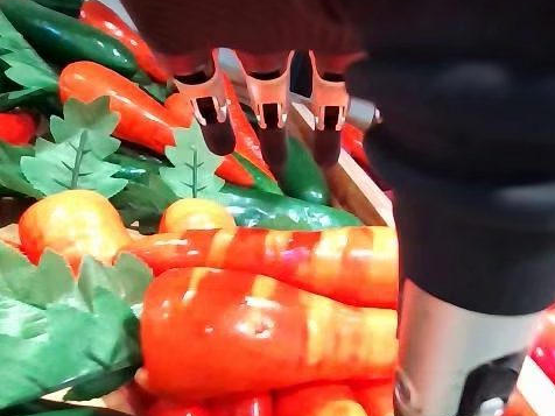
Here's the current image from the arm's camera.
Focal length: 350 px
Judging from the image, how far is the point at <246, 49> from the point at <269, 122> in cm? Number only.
9.2
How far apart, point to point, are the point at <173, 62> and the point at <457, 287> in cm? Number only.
10.4
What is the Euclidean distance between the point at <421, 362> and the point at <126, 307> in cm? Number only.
9.1
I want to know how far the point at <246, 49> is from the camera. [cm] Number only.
8.5
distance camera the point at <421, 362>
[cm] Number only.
7.0
